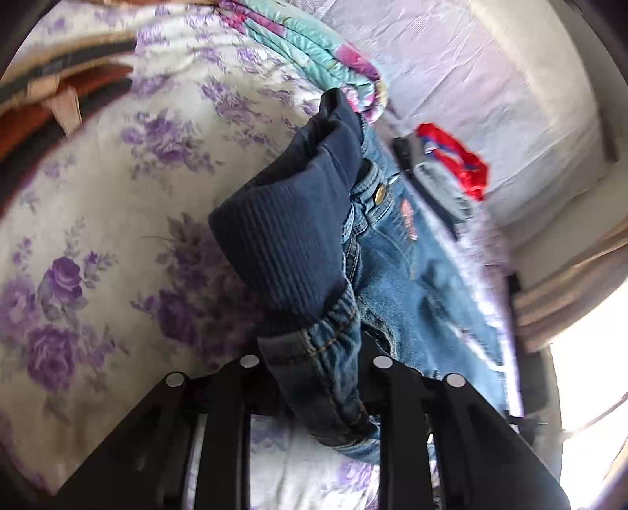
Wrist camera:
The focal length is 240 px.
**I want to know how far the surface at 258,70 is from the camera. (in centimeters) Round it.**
about 24 centimeters

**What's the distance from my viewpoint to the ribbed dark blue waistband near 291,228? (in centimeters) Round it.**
about 7 centimeters

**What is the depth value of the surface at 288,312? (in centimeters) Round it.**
about 8 centimeters

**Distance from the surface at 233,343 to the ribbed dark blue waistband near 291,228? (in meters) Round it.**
about 0.05 meters

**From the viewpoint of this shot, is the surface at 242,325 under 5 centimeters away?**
no

